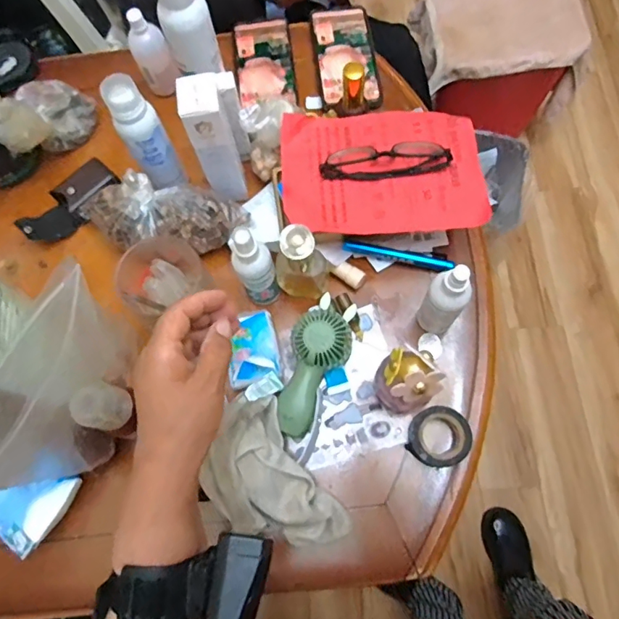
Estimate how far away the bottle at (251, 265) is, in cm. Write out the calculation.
Endpoints: (240, 226), (266, 305)
True size ≈ 8.5 cm
Size in pixels = √((266 - 240)² + (305 - 226)²) = 83 px
Focal length ≈ 490 px
Depth = focal length × true size / size in pixels = 490 × 8.5 / 83 = 50.2 cm
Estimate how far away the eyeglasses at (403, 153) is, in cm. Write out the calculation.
Endpoints: (319, 170), (453, 156)
True size ≈ 14.1 cm
Size in pixels = √((453 - 319)² + (170 - 156)²) = 135 px
Depth = focal length × true size / size in pixels = 490 × 14.1 / 135 = 51.2 cm
